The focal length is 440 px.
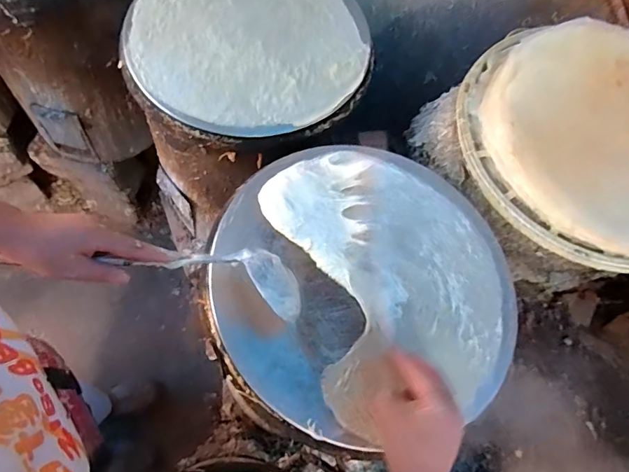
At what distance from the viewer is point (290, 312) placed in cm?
44.4

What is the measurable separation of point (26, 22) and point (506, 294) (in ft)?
2.730

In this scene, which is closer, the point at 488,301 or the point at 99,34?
the point at 488,301

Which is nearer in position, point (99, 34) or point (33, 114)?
point (99, 34)

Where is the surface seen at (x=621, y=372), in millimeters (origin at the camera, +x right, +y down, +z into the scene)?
(949, 425, 1541)

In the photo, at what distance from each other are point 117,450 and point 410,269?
40.70 inches

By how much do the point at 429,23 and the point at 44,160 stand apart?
103.4 centimetres

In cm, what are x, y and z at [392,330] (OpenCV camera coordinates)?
(8.7, 10.9, 53.3)

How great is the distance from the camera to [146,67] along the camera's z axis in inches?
24.74

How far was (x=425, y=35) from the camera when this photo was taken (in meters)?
1.087

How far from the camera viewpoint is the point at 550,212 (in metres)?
0.652

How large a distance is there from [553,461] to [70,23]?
1.607 metres

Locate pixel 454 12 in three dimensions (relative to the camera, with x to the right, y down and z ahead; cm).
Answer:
(30.7, -50.0, 102.0)

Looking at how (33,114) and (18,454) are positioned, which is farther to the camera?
(33,114)

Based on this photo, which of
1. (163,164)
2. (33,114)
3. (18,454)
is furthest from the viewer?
(33,114)

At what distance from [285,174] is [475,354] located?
1.025ft

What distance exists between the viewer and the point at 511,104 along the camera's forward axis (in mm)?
674

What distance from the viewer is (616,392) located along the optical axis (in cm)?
153.0

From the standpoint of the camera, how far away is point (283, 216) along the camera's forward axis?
55.0 cm

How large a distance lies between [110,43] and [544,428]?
59.69 inches

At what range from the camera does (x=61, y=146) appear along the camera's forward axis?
104.5 cm

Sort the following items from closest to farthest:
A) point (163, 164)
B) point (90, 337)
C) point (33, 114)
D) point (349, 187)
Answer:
point (349, 187), point (163, 164), point (33, 114), point (90, 337)

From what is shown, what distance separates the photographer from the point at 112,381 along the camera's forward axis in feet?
4.093
